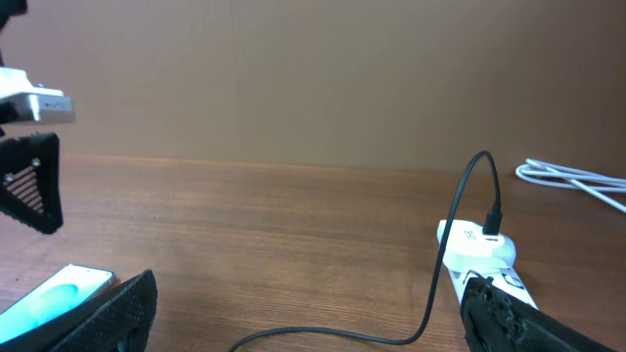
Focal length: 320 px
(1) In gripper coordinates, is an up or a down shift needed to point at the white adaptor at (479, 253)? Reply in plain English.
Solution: It's down.
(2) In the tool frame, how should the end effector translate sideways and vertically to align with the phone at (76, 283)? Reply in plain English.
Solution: Move the gripper 25.2 cm to the left and 17.5 cm down.
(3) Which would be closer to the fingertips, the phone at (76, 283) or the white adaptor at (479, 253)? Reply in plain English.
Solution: closer: the white adaptor
